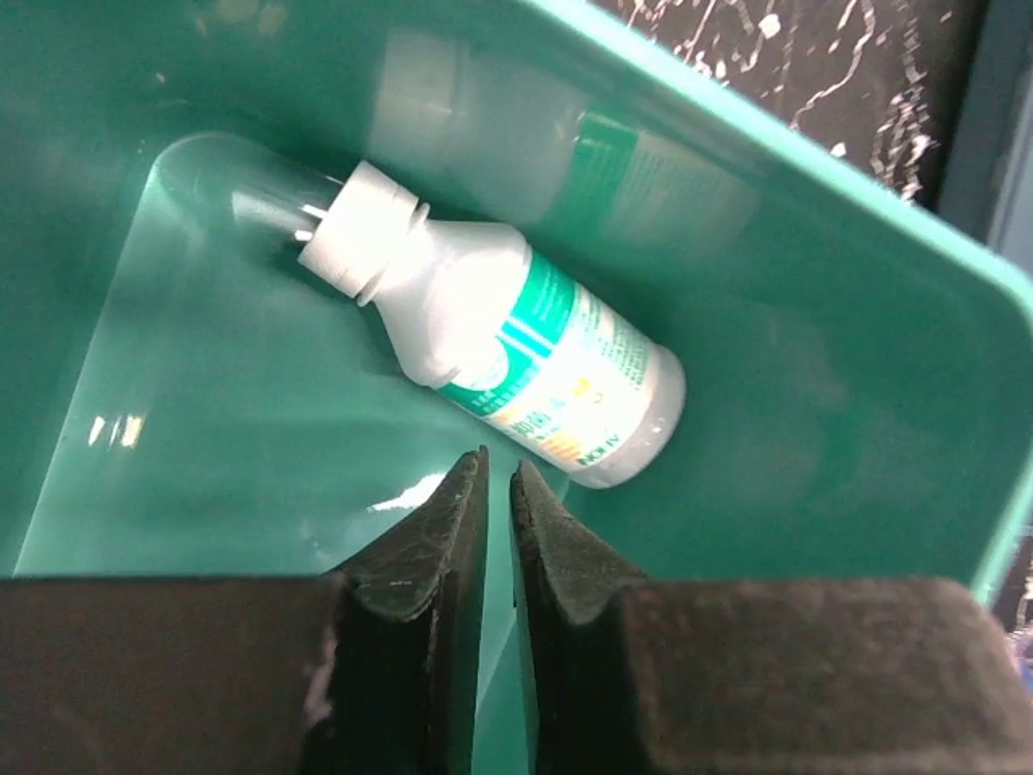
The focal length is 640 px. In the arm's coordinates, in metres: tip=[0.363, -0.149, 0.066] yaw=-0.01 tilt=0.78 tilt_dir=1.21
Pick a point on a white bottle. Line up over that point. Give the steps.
White bottle: pixel (514, 357)
Where the gripper would land: (450, 432)
Offset right in the image ~ 0.005 m
Offset up in the image ~ 0.026 m
Image right, in the arm's axes = (cos(yaw), sin(yaw)) = (cos(-0.01), sin(-0.01)) = (1.000, -0.010)
Image up, in the arm's axes = (-sin(yaw), cos(yaw)) = (0.010, 1.000)
Move = offset right * image right + offset up * image up = 0.005 * (1.000, -0.010) + 0.026 * (0.010, 1.000) = (0.005, 0.026) m
Target = tip + move = (0.363, -0.149) + (0.005, 0.026) = (0.368, -0.123) m
Length of the move = sqrt(0.005**2 + 0.026**2) = 0.026 m
Lined up already (within 0.02 m)? 0.026 >= 0.02, so no
